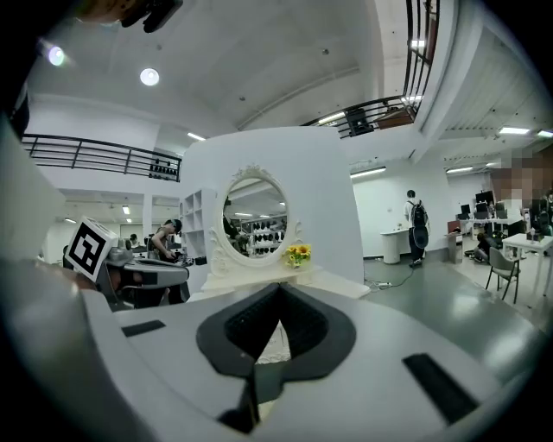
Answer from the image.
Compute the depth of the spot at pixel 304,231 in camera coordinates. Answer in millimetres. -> 932 millimetres
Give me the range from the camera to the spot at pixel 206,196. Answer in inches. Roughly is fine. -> 69 inches
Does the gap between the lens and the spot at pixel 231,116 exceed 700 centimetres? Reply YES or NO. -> NO
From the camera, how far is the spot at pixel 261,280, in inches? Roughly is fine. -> 28 inches
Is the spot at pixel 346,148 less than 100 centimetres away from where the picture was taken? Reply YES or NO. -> NO
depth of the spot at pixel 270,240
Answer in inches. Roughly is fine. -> 37 inches
